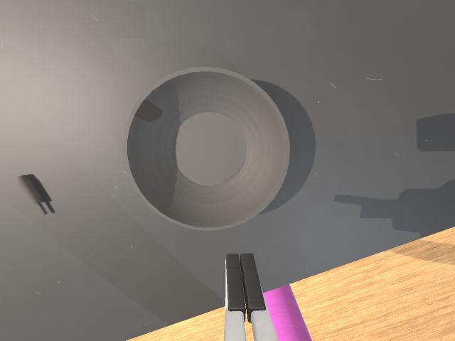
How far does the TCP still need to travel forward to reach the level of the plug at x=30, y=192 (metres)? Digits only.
0.10
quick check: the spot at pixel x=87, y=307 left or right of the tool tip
left
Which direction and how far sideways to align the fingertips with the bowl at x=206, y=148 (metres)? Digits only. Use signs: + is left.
0.02
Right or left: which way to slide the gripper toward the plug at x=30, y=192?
left
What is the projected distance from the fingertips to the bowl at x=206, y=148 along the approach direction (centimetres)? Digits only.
11
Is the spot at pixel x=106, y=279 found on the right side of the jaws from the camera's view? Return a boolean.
False
